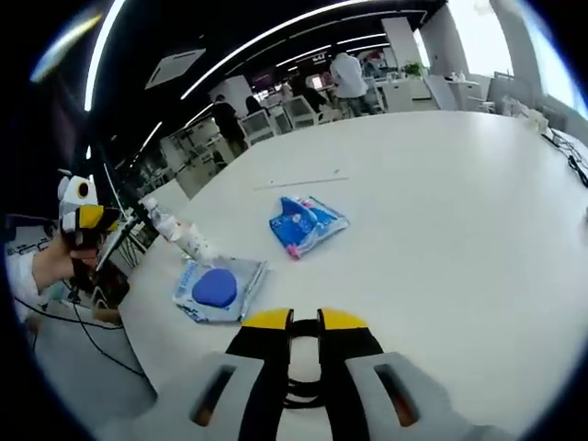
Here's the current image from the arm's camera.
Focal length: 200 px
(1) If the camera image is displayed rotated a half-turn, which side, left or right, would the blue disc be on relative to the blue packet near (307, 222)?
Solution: right
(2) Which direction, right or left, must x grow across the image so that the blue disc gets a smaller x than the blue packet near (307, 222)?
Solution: right
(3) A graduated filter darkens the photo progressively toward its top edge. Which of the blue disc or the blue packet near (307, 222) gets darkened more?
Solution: the blue packet
